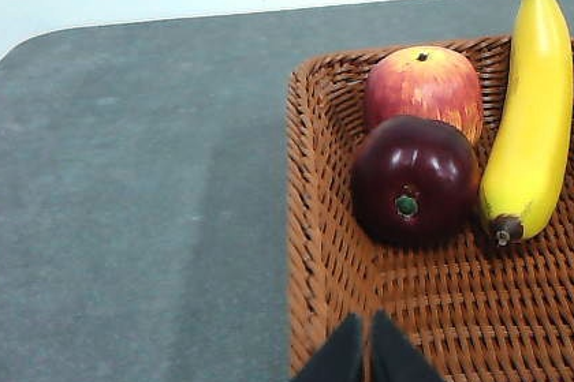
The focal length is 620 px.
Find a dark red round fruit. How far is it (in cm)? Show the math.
Pixel: (416, 175)
Opposite edges: (403, 243), (426, 118)
Apparent size = √((426 - 403)² + (243 - 118)²) = 127 px
Real size ≈ 6.3 cm
Distance = focal length × real size / apparent size = 620 × 6.3 / 127 = 30.8 cm
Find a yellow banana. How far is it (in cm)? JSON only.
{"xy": [522, 180], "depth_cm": 29.6}
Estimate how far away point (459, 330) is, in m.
0.27
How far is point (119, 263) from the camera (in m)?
0.34
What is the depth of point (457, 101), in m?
0.34
